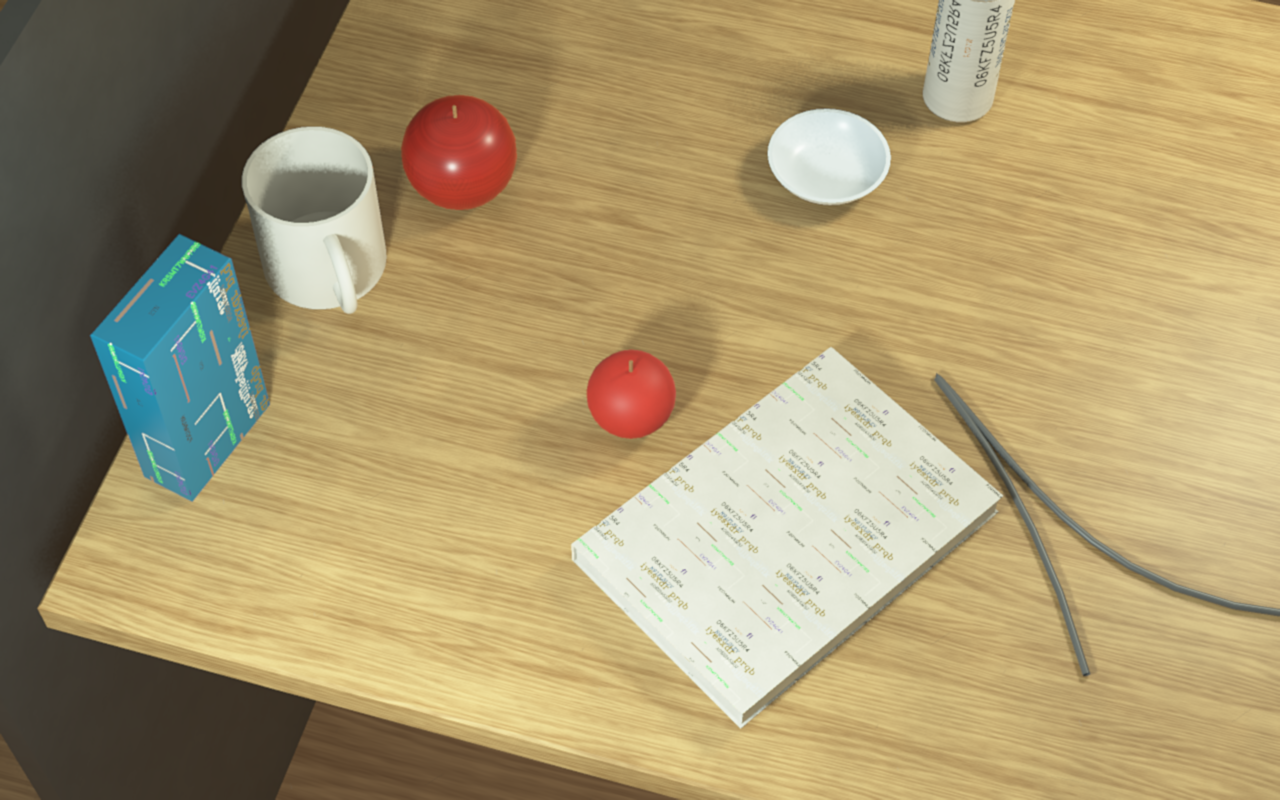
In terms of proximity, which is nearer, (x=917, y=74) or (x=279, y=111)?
(x=917, y=74)

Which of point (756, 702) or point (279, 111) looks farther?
point (279, 111)

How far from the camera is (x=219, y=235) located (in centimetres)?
163.0

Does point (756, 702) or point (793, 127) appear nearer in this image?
point (756, 702)

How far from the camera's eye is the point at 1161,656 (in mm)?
1286

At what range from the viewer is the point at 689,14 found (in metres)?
1.60

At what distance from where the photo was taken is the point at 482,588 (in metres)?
1.31

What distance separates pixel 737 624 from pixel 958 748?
15.5 cm

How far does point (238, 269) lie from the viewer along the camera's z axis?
145.6cm

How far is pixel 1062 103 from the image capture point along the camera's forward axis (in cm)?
154.6

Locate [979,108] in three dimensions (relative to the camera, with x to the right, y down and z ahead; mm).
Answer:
(253, -217, 1521)

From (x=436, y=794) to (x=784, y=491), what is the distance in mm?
955

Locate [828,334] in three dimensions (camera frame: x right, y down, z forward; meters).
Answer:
(0.131, -0.046, 1.425)

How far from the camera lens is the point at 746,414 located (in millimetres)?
1363

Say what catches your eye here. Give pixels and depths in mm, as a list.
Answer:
- mug [310, 193]: 1462 mm

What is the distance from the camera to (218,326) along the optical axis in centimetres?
127.8

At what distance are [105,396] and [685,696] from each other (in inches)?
19.94

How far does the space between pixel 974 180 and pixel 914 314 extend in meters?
0.13
